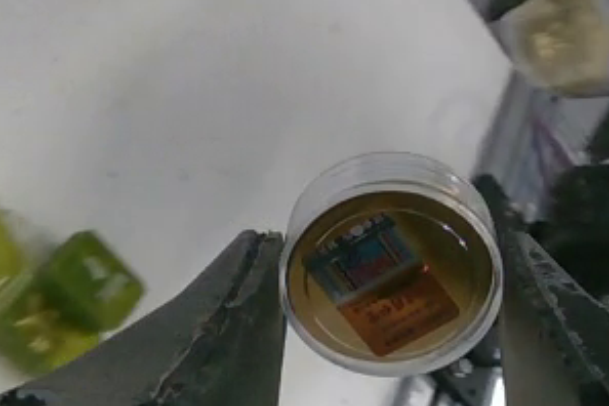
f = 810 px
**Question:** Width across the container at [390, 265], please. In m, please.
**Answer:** 0.036

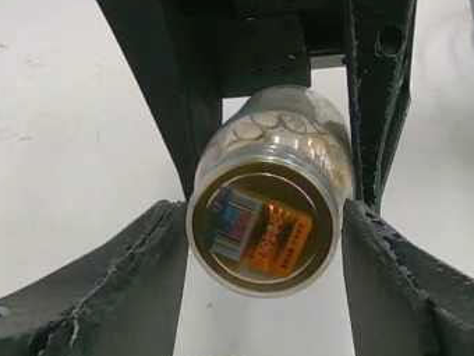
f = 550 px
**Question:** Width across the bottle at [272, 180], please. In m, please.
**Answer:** 0.041

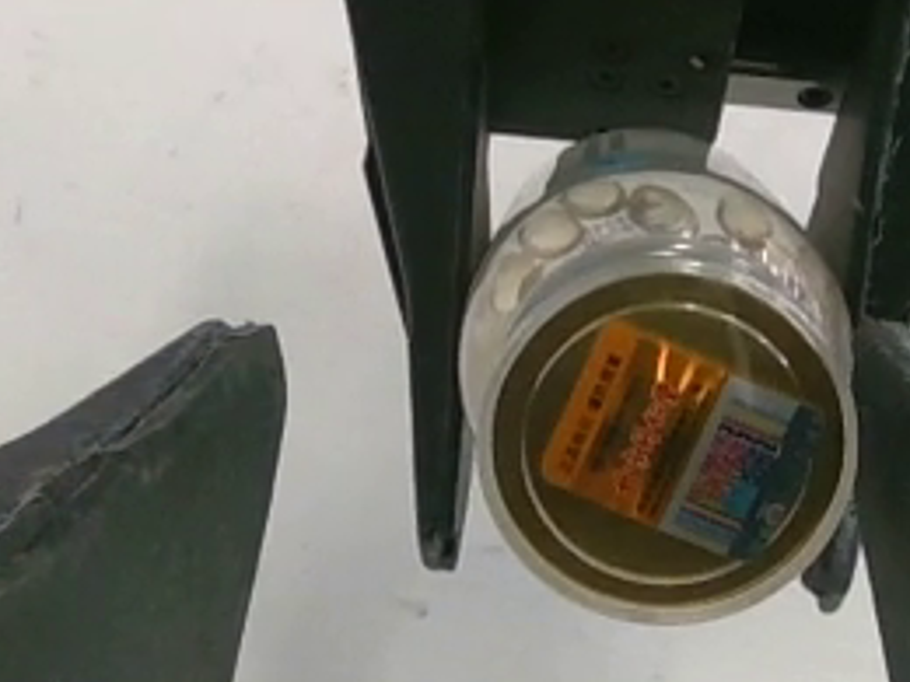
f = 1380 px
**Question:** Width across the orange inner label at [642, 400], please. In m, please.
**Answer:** 0.013

